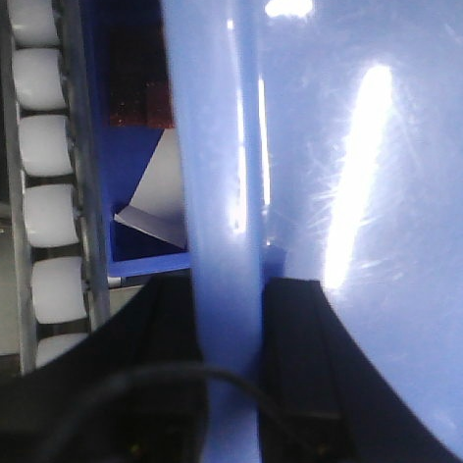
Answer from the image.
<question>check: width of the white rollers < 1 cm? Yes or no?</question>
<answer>No.</answer>
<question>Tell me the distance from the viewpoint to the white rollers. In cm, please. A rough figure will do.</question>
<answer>Approximately 24 cm.</answer>
